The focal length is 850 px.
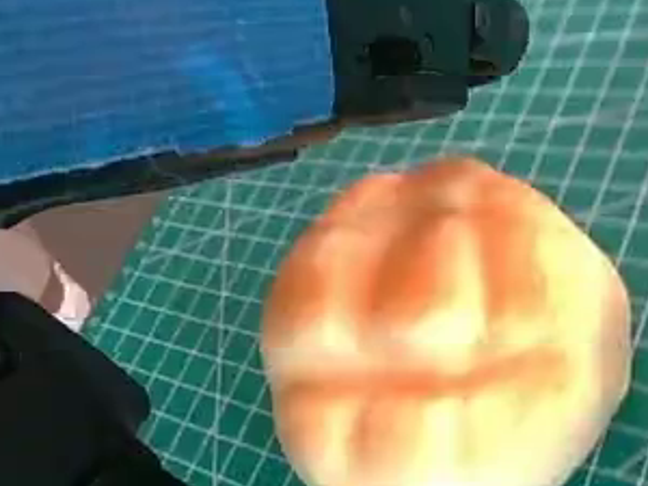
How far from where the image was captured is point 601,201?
20.6 centimetres

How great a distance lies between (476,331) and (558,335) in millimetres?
15

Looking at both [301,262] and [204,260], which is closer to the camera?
[301,262]

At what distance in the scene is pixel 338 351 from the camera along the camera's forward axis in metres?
0.16

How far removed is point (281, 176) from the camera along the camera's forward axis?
268 millimetres

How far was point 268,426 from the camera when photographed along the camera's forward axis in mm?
215

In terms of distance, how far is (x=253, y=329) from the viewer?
0.778ft

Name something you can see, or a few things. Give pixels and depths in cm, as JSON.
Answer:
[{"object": "round pale bread roll", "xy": [446, 348], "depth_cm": 15.2}]

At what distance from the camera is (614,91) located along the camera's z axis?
0.22 metres

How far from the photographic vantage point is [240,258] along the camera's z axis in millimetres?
256

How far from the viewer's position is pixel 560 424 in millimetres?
151

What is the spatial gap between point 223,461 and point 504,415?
9.3 centimetres

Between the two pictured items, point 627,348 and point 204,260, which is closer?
point 627,348

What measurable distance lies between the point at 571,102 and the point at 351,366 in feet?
0.36

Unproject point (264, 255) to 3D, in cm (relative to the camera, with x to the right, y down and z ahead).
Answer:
(-1.8, 0.4, 25.2)

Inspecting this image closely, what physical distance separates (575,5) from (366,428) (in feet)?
0.51

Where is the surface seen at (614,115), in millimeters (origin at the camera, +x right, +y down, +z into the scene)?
(75, -33, 219)
